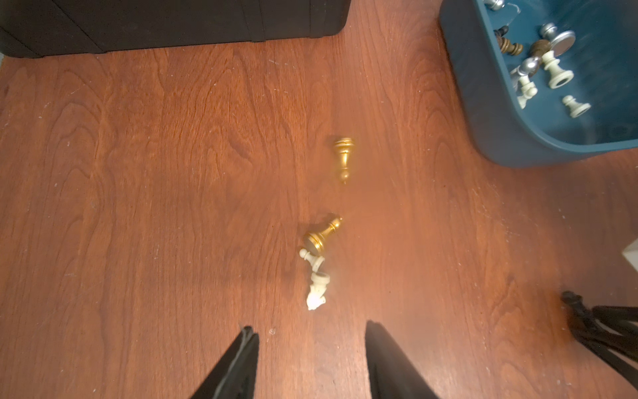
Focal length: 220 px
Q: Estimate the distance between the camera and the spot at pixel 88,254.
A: 0.22 m
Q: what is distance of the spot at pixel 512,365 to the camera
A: 0.21 m
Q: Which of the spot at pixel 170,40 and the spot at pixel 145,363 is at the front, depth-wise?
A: the spot at pixel 145,363
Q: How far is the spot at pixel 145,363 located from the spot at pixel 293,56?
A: 0.34 m
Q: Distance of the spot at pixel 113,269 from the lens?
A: 0.21 m
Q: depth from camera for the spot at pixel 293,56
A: 0.28 m
